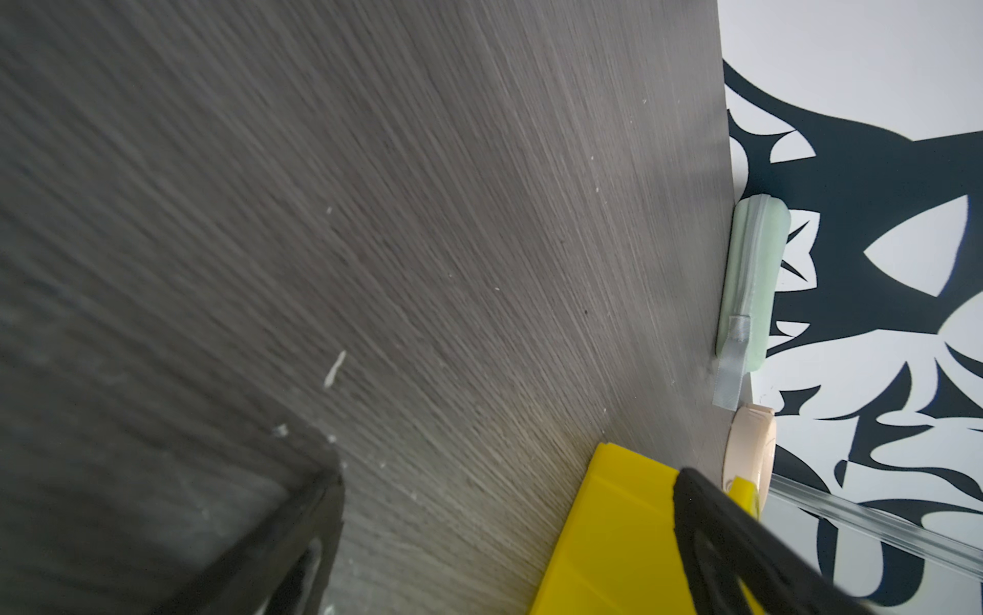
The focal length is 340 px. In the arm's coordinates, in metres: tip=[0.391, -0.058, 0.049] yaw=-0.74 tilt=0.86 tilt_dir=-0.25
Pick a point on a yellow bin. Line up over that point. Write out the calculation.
Yellow bin: at (616, 565)
Going straight down, the gripper lands at: (423, 448)
Offset right in the picture ≈ 0.082 m
Offset up in the picture ≈ -0.073 m
Picture right, in the arm's axes = (cos(yaw), sin(yaw)) = (cos(-0.74), sin(-0.74)) = (0.738, -0.674)
Picture up, in the arm's axes = (-sin(yaw), cos(yaw)) = (0.674, 0.738)
Move = offset right × picture right + offset up × picture up = 0.082 × (0.738, -0.674) + (-0.073) × (0.674, 0.738) = (0.011, -0.109) m
Goal = tip + move = (0.391, -0.058) + (0.011, -0.109) = (0.402, -0.167) m
Length of the move = √(0.011² + (-0.109)²) = 0.110 m
Lined up already (within 0.02 m)? 0.110 ≥ 0.02, so no
